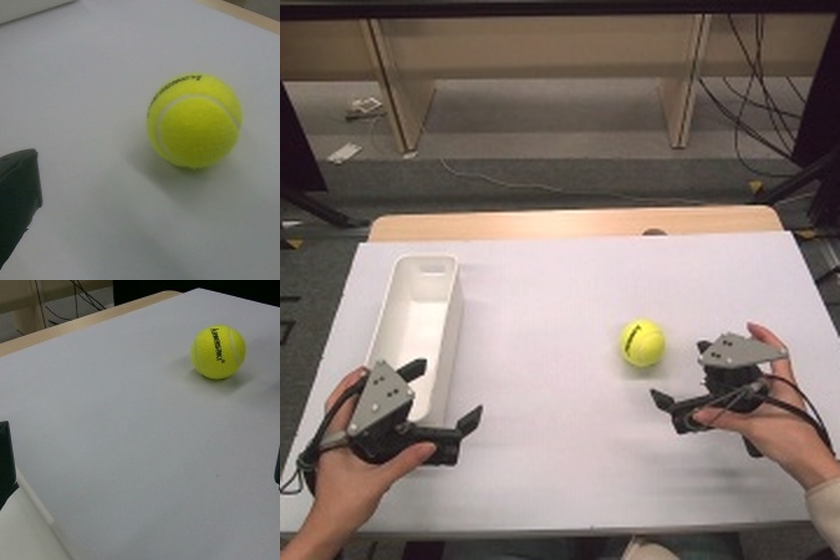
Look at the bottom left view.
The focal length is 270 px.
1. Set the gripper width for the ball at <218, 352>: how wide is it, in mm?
65
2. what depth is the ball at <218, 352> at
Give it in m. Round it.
0.32
